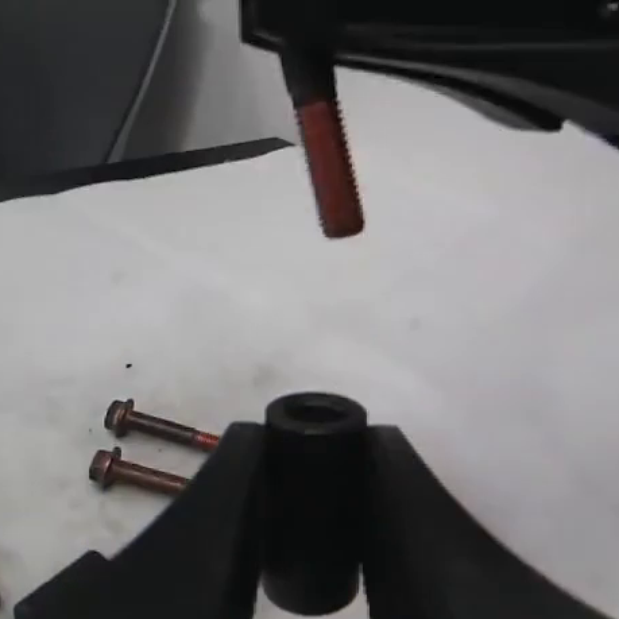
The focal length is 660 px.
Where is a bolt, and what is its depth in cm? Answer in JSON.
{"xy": [328, 167], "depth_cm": 12.8}
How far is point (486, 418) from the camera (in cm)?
40.8
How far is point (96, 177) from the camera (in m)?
0.663
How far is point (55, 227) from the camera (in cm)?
54.8
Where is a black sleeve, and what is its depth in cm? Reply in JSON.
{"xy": [312, 527], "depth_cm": 10.7}
